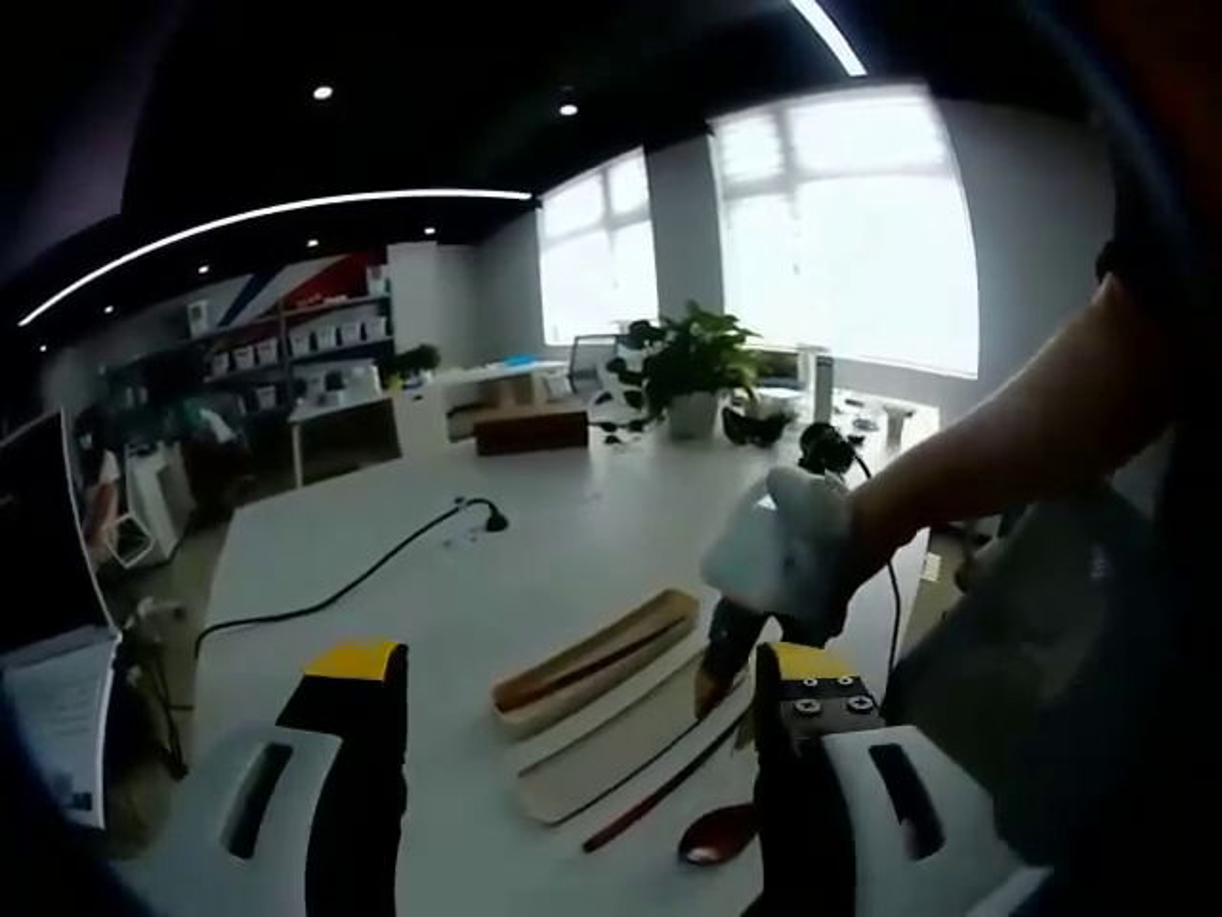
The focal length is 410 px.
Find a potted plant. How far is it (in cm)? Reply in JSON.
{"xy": [697, 358], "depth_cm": 102.1}
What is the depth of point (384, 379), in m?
3.228
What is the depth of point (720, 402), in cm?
107.6
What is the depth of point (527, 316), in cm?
484.9
